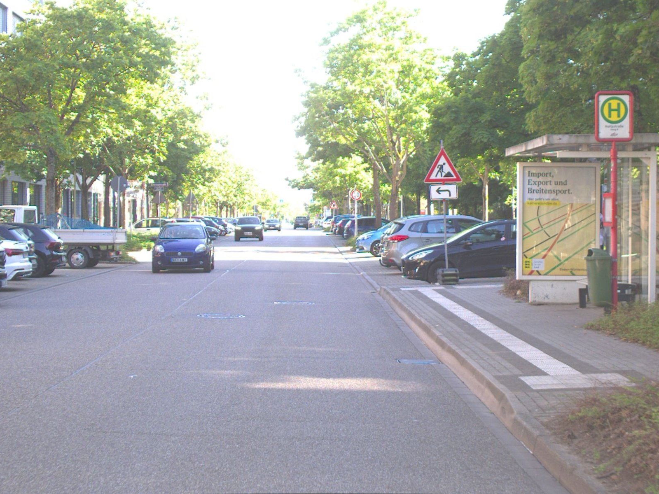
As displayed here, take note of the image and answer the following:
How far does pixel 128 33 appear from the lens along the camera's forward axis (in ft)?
162

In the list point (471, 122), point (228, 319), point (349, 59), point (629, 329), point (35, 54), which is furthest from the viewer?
point (349, 59)

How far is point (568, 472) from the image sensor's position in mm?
8916

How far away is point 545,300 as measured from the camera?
2249 centimetres

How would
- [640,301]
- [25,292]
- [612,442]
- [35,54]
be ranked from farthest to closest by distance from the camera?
1. [35,54]
2. [25,292]
3. [640,301]
4. [612,442]

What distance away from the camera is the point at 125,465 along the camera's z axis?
29.3 ft

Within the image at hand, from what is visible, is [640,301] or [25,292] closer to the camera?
[640,301]

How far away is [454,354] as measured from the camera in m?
16.5

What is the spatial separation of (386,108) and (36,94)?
2466 cm

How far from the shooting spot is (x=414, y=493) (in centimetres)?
813

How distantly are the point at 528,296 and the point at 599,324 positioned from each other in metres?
6.67

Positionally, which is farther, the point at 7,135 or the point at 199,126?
the point at 199,126

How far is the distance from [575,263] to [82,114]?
3509cm

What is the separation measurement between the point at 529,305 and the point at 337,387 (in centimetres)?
960

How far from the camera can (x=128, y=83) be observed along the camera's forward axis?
50934 mm

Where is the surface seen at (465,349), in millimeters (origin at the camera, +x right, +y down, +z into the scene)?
(1520, 1137, 15780)

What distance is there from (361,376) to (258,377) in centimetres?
110

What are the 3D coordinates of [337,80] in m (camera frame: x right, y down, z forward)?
(0.36, -7.92, 67.42)

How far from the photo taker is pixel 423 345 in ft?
60.1

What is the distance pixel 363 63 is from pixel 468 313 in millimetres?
48869

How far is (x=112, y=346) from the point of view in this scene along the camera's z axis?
17.1 metres

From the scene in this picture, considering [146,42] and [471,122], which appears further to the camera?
[146,42]

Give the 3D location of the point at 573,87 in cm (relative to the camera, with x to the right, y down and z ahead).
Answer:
(601, -392, 3491)
